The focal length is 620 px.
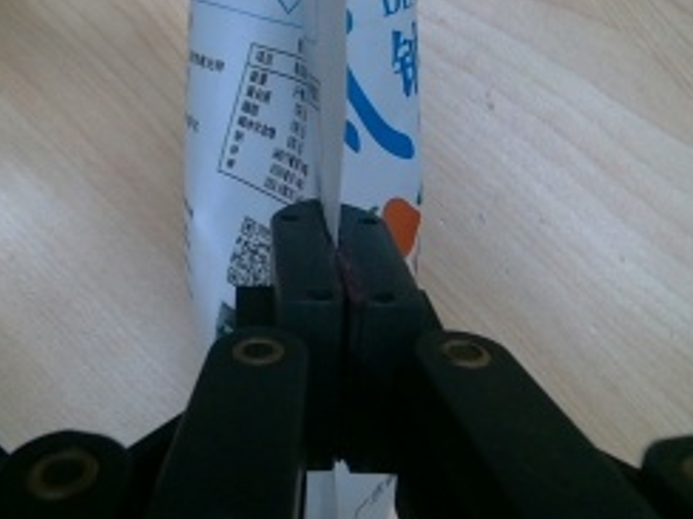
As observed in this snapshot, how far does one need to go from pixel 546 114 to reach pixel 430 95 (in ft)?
0.14

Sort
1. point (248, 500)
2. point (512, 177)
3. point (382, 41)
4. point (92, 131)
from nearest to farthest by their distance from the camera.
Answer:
point (248, 500) → point (382, 41) → point (92, 131) → point (512, 177)

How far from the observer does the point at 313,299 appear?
8.0 cm

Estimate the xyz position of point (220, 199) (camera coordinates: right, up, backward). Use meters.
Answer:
(-0.031, 0.014, -0.147)

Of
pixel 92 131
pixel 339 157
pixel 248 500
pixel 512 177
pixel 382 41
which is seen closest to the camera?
pixel 248 500

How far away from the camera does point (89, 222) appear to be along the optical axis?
0.22 metres

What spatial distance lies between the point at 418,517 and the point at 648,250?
0.660ft

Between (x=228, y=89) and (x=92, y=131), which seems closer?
(x=228, y=89)

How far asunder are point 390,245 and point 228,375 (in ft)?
0.12

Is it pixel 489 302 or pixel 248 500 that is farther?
pixel 489 302

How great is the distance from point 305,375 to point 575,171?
19.8 centimetres

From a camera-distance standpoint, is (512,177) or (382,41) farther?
(512,177)

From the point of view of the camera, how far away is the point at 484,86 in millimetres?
234

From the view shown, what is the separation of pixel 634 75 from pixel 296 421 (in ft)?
0.75

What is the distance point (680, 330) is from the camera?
9.77 inches

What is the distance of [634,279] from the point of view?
24.5 centimetres

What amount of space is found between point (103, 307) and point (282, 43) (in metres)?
0.13

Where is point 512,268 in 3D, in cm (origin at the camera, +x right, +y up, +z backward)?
(6.1, -0.3, -23.9)

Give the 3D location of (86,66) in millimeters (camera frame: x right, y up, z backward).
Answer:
(-95, 71, -214)

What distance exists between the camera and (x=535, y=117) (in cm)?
23.7

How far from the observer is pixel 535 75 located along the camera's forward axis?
237 millimetres

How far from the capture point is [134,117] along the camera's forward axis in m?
0.22

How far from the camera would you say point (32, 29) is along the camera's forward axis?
0.21 metres
